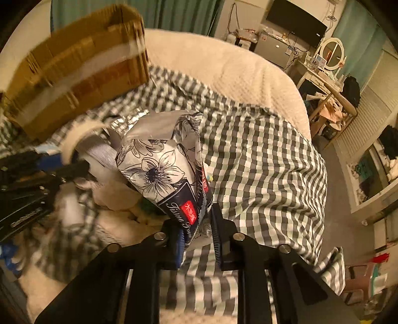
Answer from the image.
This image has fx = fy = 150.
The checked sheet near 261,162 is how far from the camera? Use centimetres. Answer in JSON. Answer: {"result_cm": 22}
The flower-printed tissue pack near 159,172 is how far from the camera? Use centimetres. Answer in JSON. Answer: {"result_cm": 8}
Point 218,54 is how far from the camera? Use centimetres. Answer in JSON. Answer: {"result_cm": 34}
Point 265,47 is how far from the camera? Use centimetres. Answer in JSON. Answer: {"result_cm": 113}
